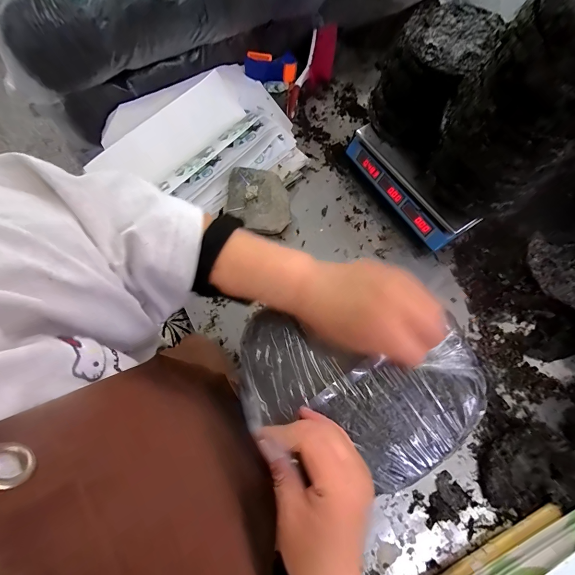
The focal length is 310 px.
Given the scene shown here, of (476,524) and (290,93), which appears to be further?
(290,93)

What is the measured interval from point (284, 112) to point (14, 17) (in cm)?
61.2

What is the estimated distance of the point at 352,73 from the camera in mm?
906

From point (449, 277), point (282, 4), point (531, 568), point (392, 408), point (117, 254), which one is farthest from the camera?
point (282, 4)

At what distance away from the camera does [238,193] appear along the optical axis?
730 mm

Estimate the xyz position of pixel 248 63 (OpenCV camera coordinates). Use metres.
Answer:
(-0.111, -0.646, 0.898)

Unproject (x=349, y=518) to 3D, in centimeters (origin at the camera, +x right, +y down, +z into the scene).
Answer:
(4.1, 15.5, 20.8)

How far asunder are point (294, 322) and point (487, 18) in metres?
0.759

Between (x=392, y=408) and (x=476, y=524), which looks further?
(x=476, y=524)

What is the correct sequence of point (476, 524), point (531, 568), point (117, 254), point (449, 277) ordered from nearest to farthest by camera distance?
1. point (117, 254)
2. point (531, 568)
3. point (476, 524)
4. point (449, 277)

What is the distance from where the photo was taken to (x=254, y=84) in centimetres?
91.3

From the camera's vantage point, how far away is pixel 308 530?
204 mm

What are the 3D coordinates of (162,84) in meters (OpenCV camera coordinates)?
(-0.366, -0.596, 0.917)

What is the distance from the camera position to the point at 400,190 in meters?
0.710

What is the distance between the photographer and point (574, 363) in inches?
25.41

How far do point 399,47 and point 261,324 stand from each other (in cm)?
66.1

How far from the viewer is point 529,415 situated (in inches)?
24.45

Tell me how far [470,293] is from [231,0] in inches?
34.25

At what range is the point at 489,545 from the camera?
553 mm

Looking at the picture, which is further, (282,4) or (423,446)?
(282,4)

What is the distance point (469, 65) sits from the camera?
22.76 inches

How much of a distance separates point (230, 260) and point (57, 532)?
0.187m

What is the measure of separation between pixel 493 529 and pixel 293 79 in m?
1.147
